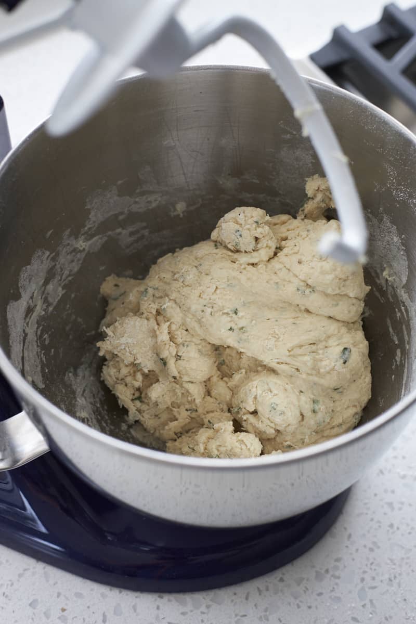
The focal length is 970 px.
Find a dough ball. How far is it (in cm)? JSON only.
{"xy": [246, 234], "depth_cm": 56.0}
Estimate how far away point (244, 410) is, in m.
0.54
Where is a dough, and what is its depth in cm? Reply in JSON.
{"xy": [243, 338], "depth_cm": 55.2}
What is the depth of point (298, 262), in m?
0.56
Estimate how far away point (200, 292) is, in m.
0.56
